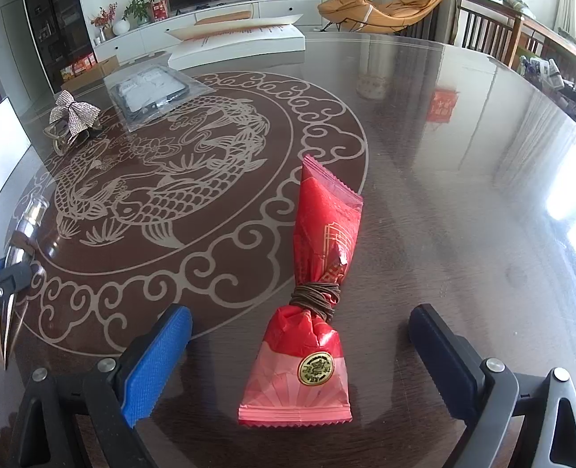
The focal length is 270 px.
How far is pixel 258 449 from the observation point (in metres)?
0.09

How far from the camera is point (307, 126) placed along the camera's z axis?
20.8 cm

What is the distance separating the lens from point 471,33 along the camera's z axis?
1.32 metres

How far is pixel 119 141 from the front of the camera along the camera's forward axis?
225 mm

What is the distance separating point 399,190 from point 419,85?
0.20 metres

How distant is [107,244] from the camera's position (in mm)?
150

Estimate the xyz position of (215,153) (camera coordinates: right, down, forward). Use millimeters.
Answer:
(-55, -60, 194)

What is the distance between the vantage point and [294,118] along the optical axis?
0.713ft

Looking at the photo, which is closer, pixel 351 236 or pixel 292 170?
pixel 351 236

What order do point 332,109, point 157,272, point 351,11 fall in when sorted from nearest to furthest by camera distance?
point 157,272 → point 332,109 → point 351,11

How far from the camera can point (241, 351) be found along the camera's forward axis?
112 mm

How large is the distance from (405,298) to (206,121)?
213 mm

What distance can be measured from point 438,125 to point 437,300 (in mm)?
172

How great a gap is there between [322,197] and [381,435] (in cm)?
10.8

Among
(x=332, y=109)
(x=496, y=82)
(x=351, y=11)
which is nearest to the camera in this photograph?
(x=332, y=109)

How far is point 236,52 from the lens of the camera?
32.9 centimetres

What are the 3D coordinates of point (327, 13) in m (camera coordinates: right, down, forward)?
(0.262, -1.558, 1.455)

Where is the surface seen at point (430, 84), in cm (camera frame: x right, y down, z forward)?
(17.2, -18.3, 26.6)

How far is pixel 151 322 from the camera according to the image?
0.12 metres

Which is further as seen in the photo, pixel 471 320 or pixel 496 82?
pixel 496 82

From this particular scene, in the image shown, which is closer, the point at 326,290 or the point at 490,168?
the point at 326,290

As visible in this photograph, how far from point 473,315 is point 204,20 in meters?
2.80

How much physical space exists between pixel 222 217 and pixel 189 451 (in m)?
0.13
